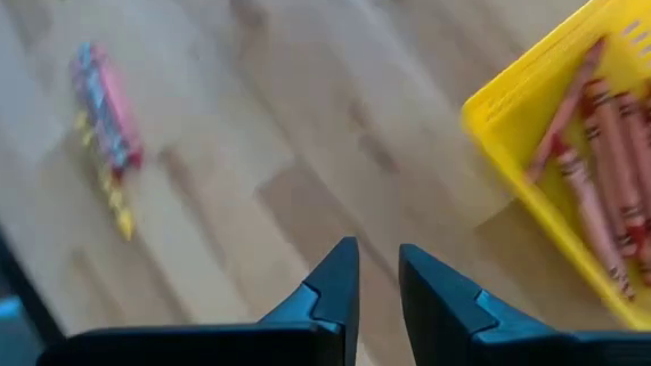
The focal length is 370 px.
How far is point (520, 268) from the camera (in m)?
0.217
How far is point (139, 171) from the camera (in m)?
0.258
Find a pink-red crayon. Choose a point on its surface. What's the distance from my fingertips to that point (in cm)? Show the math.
Where the fingertips would meet: at (388, 256), depth ~ 10.9 cm
Pink-red crayon: at (575, 171), depth ~ 19.7 cm
Forward = object depth - fingertip depth = 19.7 - 10.9 = 8.8 cm
Right of the fingertips ~ 10.9 cm
Down from the fingertips ~ -3.0 cm
Distance = sqrt(forward**2 + right**2 + down**2) = sqrt(8.8**2 + 10.9**2 + (-3.0)**2) = 14.3 cm
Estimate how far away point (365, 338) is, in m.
0.234
